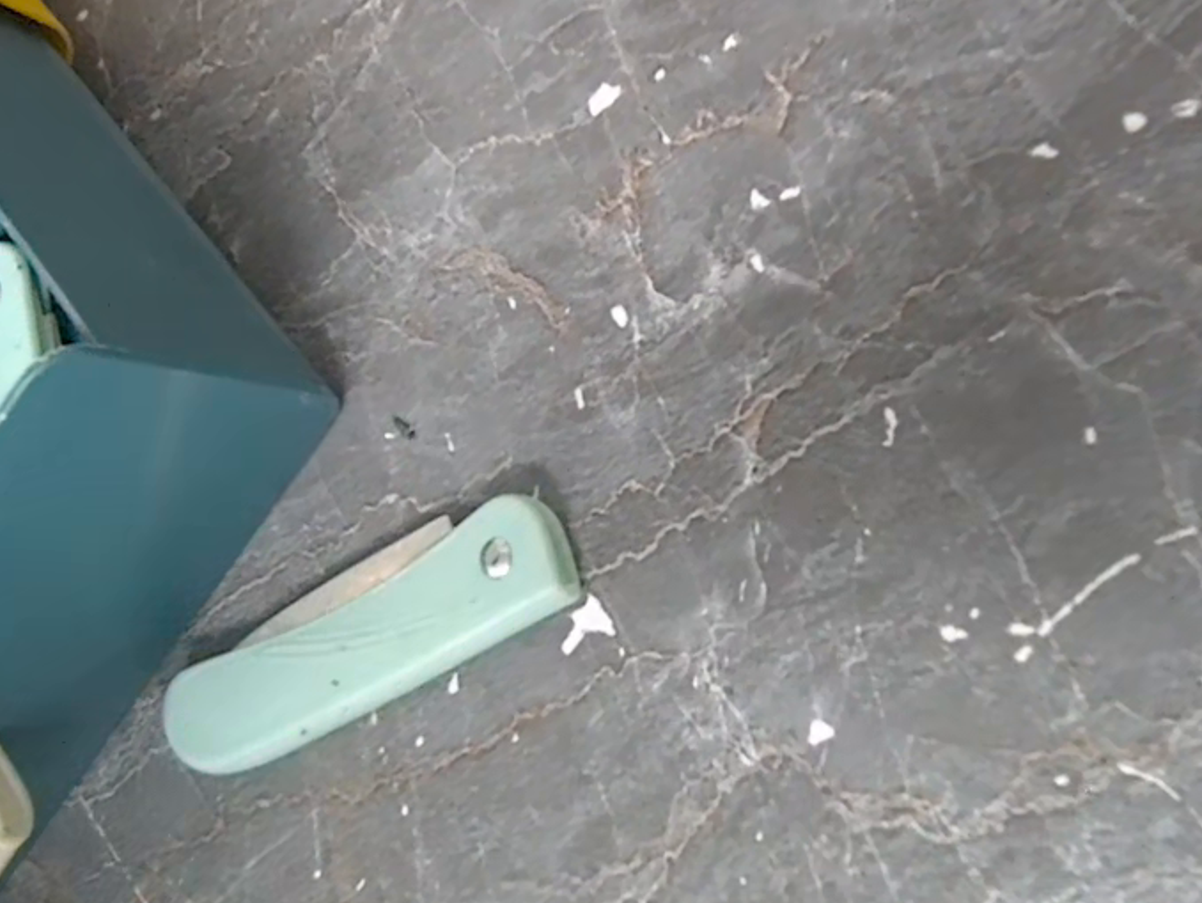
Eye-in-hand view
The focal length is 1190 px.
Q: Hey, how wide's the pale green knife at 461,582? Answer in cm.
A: About 2.7 cm.
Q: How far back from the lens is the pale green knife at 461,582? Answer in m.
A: Depth: 0.215 m.
